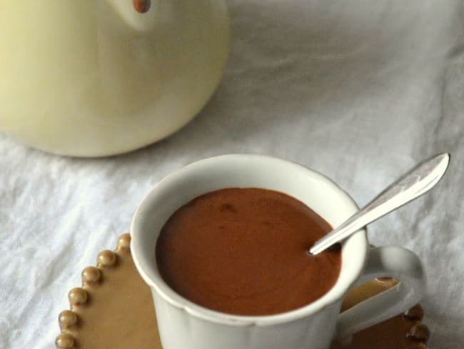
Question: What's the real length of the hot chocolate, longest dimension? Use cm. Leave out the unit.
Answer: 6.6

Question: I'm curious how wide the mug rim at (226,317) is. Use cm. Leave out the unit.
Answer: 8.0

